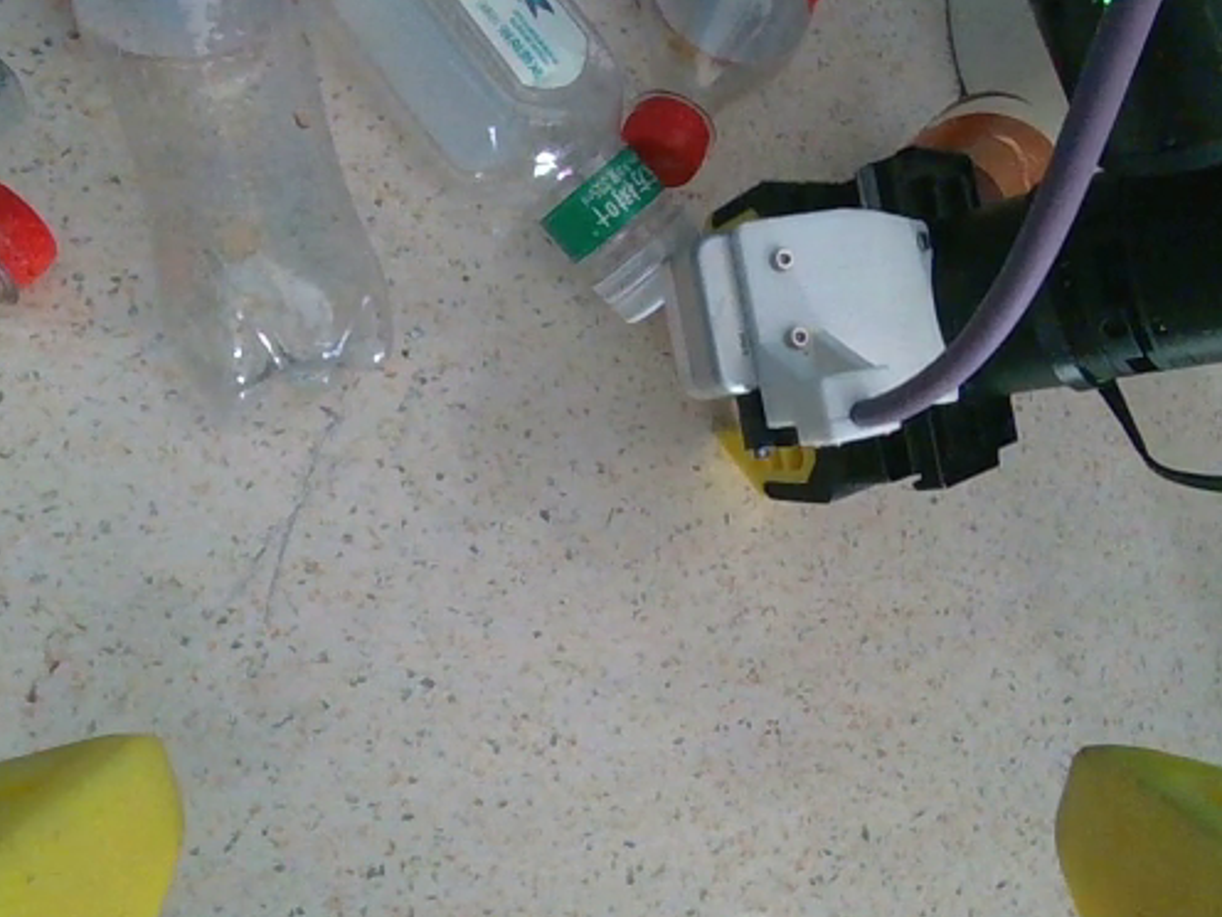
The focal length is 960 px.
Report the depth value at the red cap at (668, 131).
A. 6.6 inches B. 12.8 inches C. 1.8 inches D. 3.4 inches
B
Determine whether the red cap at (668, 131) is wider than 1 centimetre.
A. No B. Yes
B
